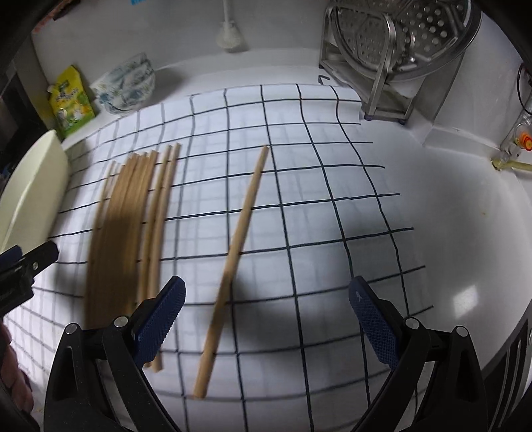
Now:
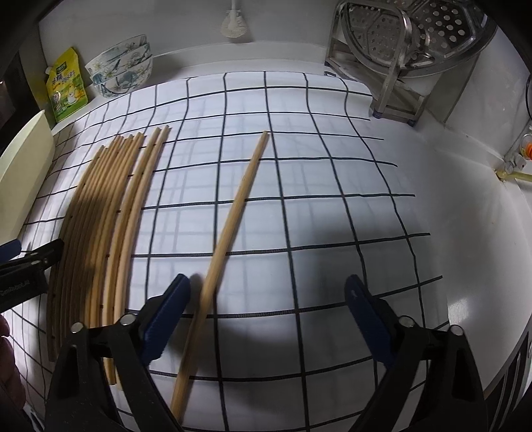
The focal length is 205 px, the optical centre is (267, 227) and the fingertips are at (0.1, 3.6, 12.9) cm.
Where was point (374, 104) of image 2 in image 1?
[365, 107]
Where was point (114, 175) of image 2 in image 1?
[135, 190]
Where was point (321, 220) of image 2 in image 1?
[314, 221]
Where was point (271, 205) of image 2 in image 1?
[272, 211]
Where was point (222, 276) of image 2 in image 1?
[236, 270]
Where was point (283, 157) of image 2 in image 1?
[281, 169]
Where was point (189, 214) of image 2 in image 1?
[205, 223]
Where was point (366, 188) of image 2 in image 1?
[354, 191]
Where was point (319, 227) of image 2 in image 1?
[313, 227]
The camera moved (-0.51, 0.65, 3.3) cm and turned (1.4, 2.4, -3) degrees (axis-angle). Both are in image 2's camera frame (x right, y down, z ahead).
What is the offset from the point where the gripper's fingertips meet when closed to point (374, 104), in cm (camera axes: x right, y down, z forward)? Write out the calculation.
Match in image 1: (365, 107)
Lens distortion: too large to triangulate
Depth ≈ 20.9 cm
Right of the camera ≈ 14.2 cm
Down from the camera ≈ -16.3 cm
From the fingertips = (right, down, depth) - fingertips = (14.2, -16.3, 20.9) - (0.1, 3.6, 12.9) = (14.1, -19.9, 8.0) cm
Between the fingers? no
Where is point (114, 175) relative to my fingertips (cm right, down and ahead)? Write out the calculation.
Match in image 1: (135, 190)
Lens distortion: too large to triangulate
Depth ≈ 15.2 cm
Right of the camera ≈ -14.7 cm
Down from the camera ≈ -5.0 cm
From the fingertips = (right, down, depth) - fingertips = (-14.7, -5.0, 15.2) - (0.1, 3.6, 12.9) = (-14.8, -8.6, 2.3) cm
Between the fingers? no
